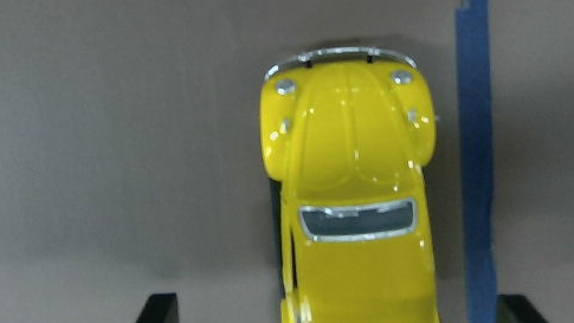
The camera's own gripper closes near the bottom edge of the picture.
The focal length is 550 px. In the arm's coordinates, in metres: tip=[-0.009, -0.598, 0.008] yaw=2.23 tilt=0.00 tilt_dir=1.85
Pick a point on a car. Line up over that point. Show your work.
Car: pixel (347, 110)
Spot straight below the gripper: (333, 310)
Gap right in the picture ~ 0.003 m
Gap up in the picture ~ 0.060 m
Picture right, in the arm's axes = (cos(yaw), sin(yaw)) = (cos(2.23), sin(2.23)) = (-0.612, 0.790)
Picture up, in the arm's axes = (-sin(yaw), cos(yaw)) = (-0.790, -0.612)
Move = gap right * picture right + gap up * picture up = 0.003 * (-0.612, 0.790) + 0.060 * (-0.790, -0.612) = (-0.049, -0.034) m
Target = tip + move = (-0.009, -0.598) + (-0.049, -0.034) = (-0.058, -0.632) m
Length of the move = sqrt((-0.049)**2 + (-0.034)**2) = 0.060 m
Lined up before the move (within 0.02 m)? 0.060 >= 0.02, so no
